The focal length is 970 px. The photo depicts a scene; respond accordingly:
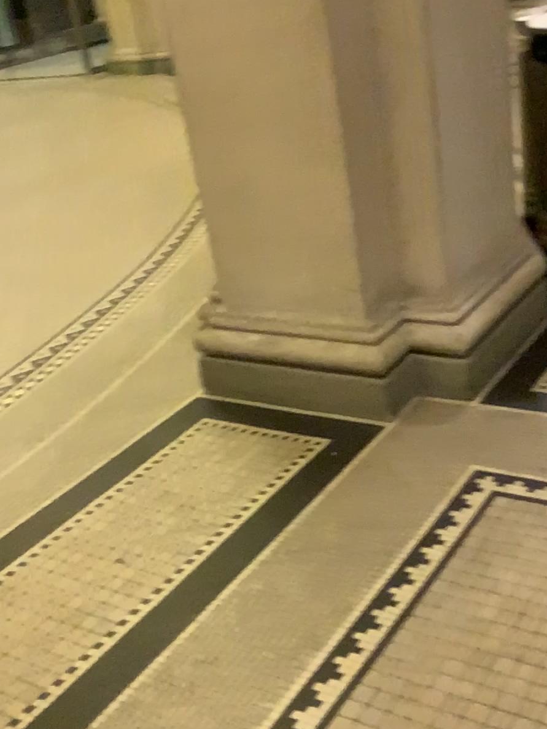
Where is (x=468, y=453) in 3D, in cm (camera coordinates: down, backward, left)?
(24, -257, -52)

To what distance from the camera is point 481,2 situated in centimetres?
281

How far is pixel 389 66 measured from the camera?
2652 mm

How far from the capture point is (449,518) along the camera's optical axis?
7.60ft

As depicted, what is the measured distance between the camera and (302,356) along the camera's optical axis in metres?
2.93

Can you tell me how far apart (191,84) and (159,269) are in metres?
1.75

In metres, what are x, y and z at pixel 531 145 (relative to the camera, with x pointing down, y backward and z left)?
(-0.77, -3.39, -0.91)

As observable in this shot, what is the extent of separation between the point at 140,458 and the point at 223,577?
70 cm

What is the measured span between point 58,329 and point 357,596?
89.9 inches

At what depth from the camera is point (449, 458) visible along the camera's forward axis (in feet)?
8.42

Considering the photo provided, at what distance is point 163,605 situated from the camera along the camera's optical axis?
7.20ft

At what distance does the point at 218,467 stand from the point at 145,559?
0.44 m

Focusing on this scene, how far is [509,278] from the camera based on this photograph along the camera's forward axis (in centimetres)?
312

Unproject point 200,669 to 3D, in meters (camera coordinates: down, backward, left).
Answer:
(0.63, -1.97, 0.15)

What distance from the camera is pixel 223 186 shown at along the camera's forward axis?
2.91 m

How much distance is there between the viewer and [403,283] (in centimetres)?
293
